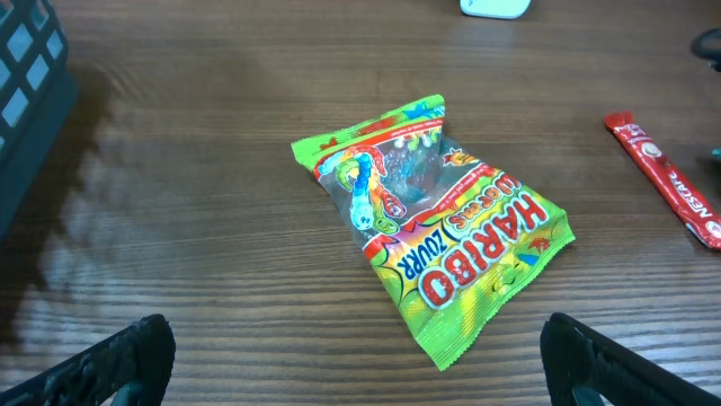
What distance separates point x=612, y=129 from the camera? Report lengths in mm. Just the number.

355

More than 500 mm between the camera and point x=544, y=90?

no

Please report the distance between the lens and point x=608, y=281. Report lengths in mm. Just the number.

265

